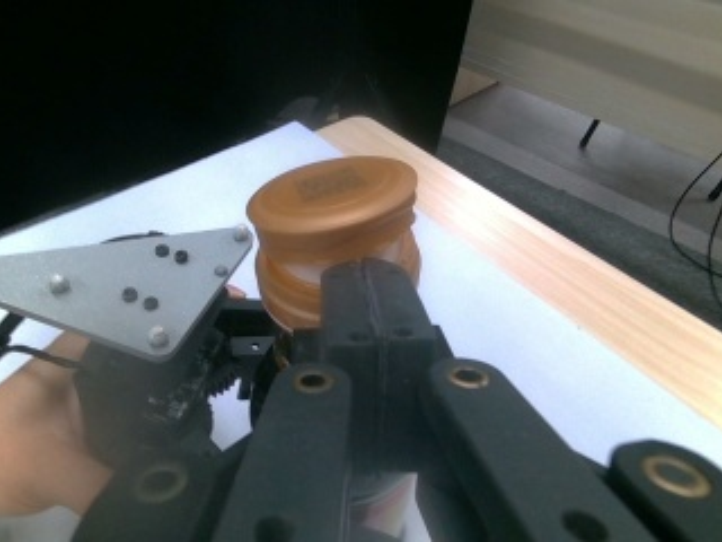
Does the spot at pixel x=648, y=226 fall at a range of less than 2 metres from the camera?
yes

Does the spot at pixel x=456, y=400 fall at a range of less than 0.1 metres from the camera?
yes

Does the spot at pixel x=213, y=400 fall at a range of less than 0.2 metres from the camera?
no

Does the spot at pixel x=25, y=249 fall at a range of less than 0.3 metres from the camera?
no

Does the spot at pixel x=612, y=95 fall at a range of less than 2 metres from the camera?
yes

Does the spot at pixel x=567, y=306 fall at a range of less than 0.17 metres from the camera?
no

